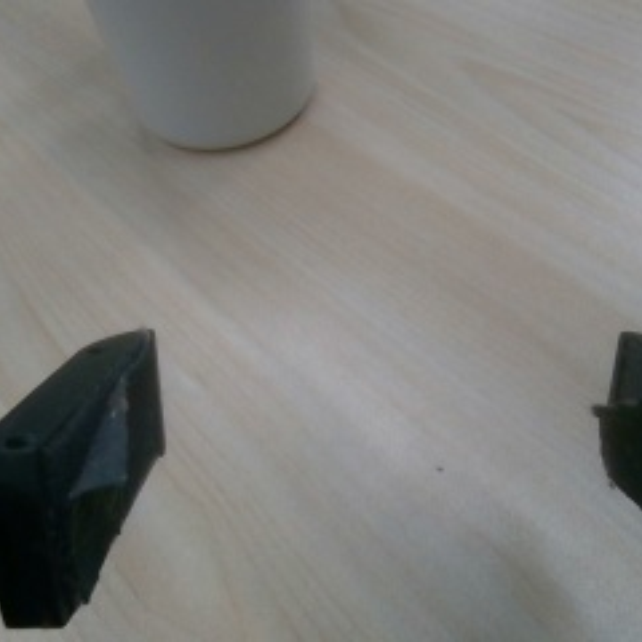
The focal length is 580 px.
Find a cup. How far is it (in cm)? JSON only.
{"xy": [212, 57], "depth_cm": 17.8}
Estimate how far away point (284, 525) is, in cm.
13.4
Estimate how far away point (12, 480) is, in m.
0.064
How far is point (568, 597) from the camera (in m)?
0.121
